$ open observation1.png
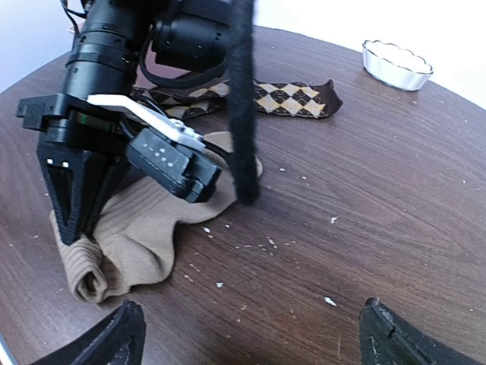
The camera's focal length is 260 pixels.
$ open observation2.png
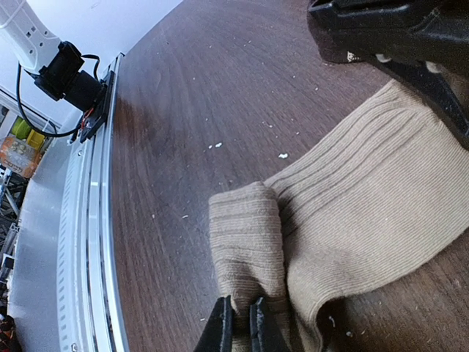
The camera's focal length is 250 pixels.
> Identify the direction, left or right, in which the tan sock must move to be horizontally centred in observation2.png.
Left
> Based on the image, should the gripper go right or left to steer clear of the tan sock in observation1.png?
Right
